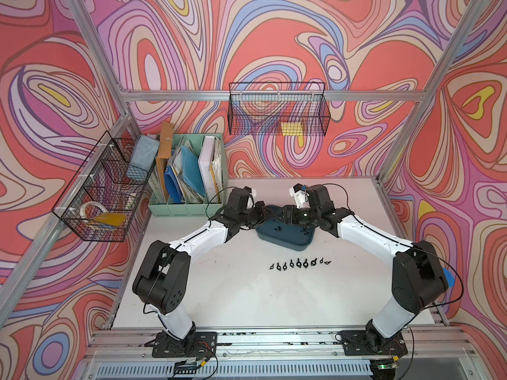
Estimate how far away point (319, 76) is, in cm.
88.4
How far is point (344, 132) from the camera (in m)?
1.076
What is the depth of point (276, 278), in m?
0.894
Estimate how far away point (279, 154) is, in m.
1.159
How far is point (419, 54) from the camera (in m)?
0.816
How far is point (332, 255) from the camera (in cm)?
95.3
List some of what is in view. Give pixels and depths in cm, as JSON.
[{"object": "yellow sticky note pad", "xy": [296, 130], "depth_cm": 84.4}, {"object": "grey blue sponge pad", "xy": [145, 151], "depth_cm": 82.4}, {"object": "green plastic file organizer", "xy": [192, 183], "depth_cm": 96.9}, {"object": "brown cardboard folder", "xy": [166, 150], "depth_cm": 87.4}, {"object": "blue folder", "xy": [191, 173], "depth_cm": 96.0}]
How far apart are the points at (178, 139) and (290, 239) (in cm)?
65.6
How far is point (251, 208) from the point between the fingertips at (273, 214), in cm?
10.4
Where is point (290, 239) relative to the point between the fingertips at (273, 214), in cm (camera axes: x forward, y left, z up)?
7.3, -7.2, -11.0
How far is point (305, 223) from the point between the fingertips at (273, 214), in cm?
15.2
